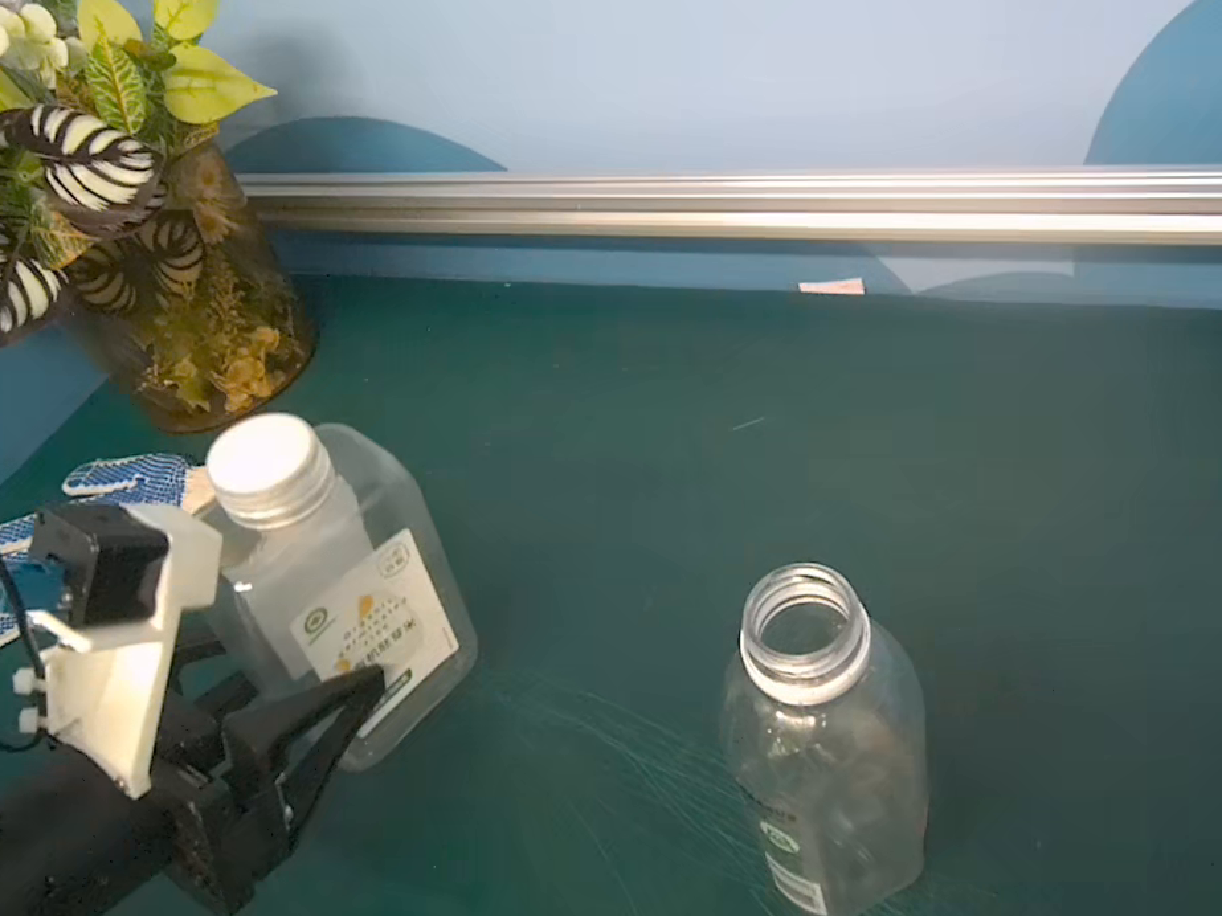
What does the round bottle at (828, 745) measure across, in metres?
0.071
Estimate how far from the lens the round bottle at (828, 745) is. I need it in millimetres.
285
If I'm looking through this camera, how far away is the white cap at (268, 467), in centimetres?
33.9
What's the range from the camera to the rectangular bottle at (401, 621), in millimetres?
401
